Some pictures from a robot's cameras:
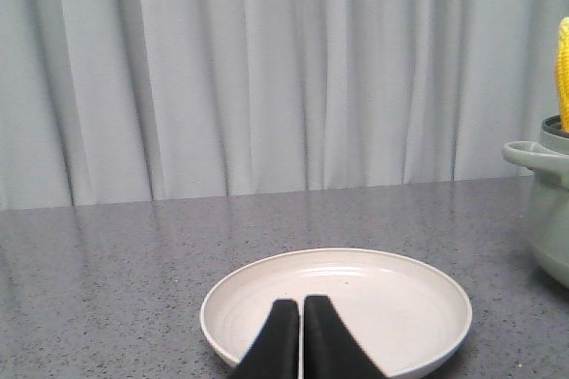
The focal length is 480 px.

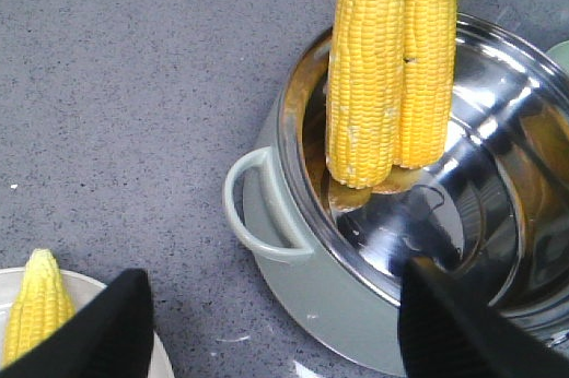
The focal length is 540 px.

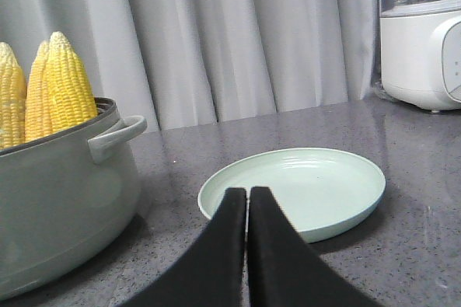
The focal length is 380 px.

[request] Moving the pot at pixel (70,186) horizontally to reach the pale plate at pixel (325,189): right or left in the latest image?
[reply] right
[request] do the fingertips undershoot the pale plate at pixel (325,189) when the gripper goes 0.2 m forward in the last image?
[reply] yes
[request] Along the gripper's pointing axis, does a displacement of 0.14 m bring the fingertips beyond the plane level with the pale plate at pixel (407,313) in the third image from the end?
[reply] no
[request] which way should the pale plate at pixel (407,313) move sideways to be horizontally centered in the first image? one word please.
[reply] left
